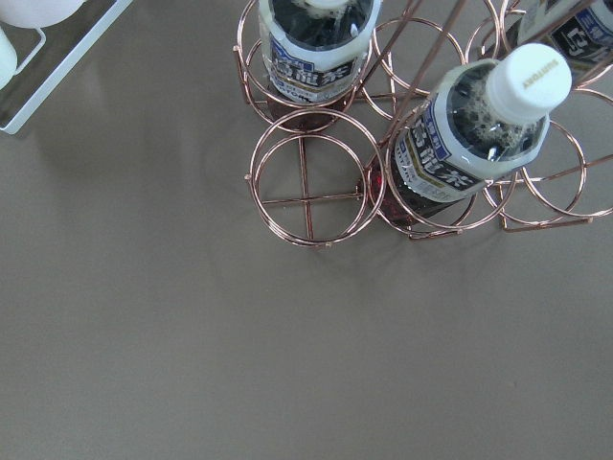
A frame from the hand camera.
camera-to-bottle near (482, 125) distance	8.4 inches
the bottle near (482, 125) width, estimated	2.4 inches
